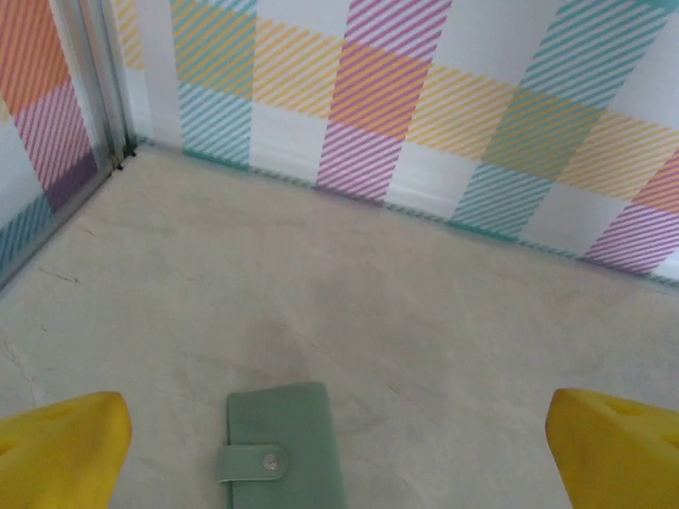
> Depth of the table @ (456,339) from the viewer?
39.5 cm
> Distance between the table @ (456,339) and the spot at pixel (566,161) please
22.8 cm
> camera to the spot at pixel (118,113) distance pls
49.8 cm
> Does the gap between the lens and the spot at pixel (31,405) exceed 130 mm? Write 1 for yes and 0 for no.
1
